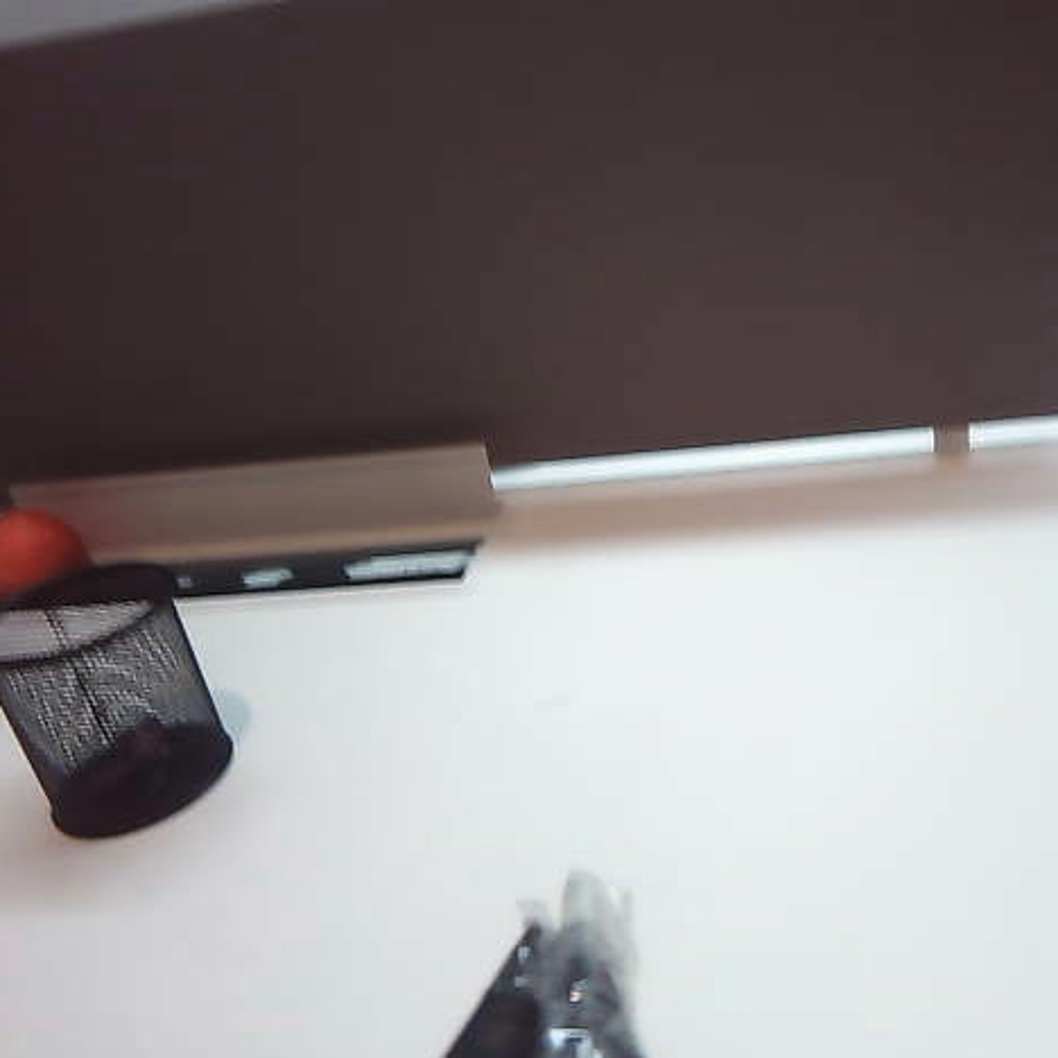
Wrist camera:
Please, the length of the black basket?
12.5 centimeters
